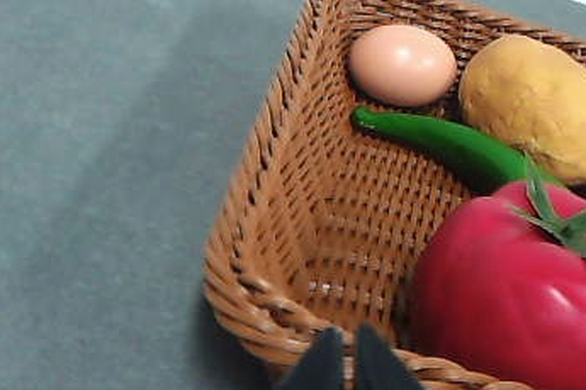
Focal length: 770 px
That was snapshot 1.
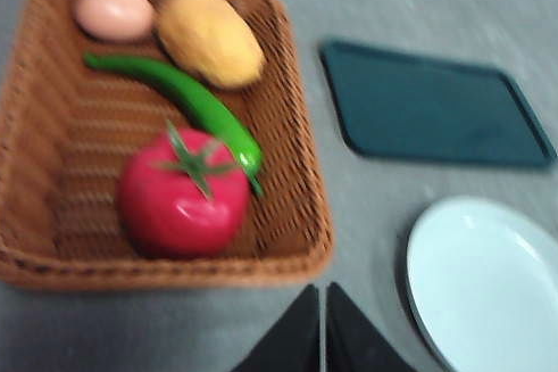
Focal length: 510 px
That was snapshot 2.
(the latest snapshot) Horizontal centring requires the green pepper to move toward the right.
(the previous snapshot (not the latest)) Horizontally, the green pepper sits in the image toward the right.
